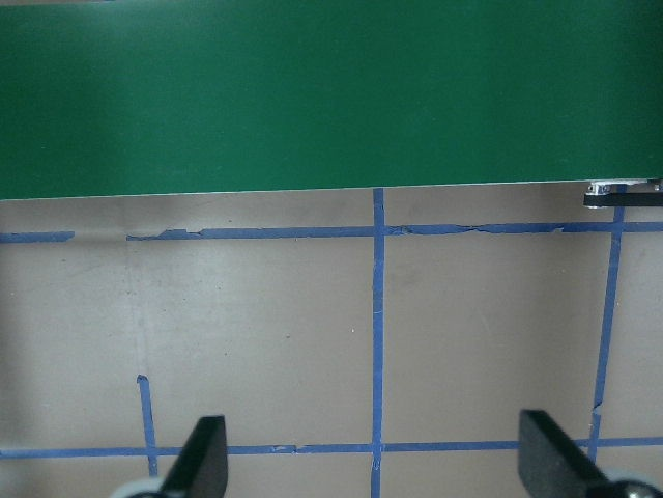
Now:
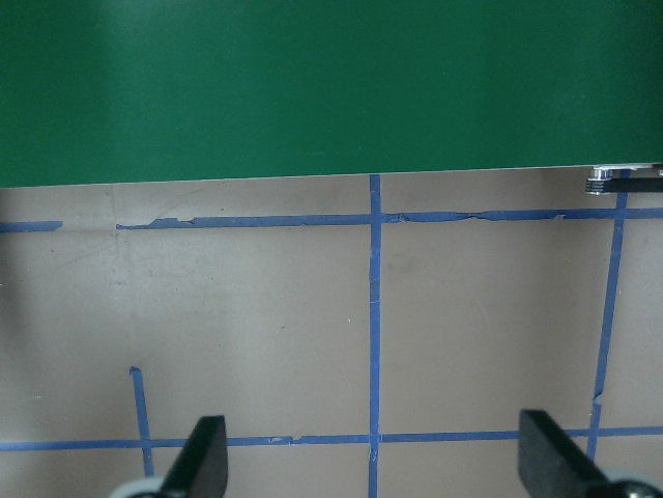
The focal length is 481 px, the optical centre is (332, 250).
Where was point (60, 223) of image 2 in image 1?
[72, 234]
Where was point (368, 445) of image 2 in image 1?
[371, 454]
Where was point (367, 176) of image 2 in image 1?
[371, 190]
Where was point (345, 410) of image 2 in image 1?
[348, 419]
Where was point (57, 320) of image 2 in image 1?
[66, 328]
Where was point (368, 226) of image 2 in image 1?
[371, 238]
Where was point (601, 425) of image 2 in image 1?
[601, 436]
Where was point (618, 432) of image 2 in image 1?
[618, 442]
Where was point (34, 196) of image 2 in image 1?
[47, 207]
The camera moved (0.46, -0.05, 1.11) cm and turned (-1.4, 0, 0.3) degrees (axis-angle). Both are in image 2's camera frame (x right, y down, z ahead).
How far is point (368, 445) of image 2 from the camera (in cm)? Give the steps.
Match in image 1: (371, 454)
Lens distortion: small
Corrected for the turn = (371, 454) rotated by (1.4, 0, -0.3) degrees = (372, 440)
Shift in y = 440 - 445 = -5 px, too small to triangulate
Depth ≈ 52.0 cm
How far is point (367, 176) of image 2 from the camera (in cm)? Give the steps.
Match in image 1: (371, 190)
Lens distortion: small
Corrected for the turn = (371, 190) rotated by (1.4, 0, -0.3) degrees = (371, 178)
Shift in x = 371 - 367 = 4 px, too small to triangulate
Depth ≈ 45.2 cm
